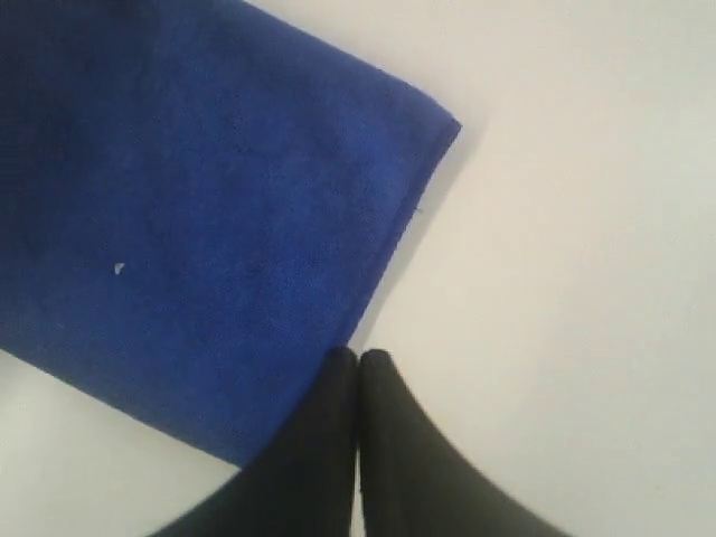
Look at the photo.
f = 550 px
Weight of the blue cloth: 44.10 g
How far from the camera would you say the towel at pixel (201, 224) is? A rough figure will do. Its depth is about 0.23 metres.
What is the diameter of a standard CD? 12 centimetres
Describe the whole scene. A plain, pale surface fills most of the view, and a piece of blue fabric lies on it at the left, running out of the frame. There is a small pale speck on the fabric. The dark tips of a gripper reach in from the bottom, near the fabric's edge.
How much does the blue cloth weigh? The blue cloth weighs 44.10 g.
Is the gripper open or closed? It looks closed.
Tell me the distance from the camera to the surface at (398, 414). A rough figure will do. I'd say 0.09 metres.
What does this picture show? A folded cloth lies on a pale, plain surface, with dark gripper fingers at the bottom edge of the view.
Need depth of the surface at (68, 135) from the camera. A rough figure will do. That's 0.24 metres.
